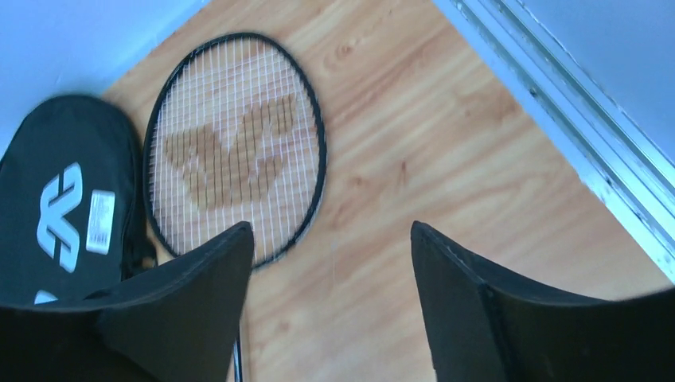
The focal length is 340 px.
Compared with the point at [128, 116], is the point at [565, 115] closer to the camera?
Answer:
Yes
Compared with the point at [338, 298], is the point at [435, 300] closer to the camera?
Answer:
Yes
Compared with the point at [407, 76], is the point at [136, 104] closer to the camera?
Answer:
No
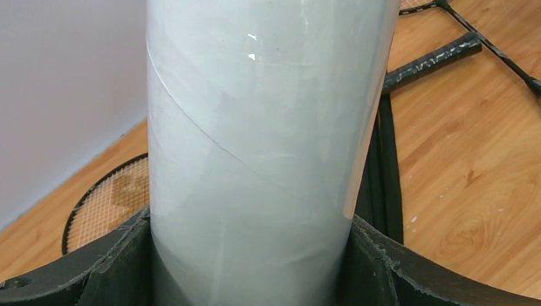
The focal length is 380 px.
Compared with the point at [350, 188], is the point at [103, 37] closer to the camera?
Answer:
No
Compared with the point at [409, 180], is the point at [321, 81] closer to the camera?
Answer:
Yes
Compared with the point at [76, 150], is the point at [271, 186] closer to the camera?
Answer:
Yes
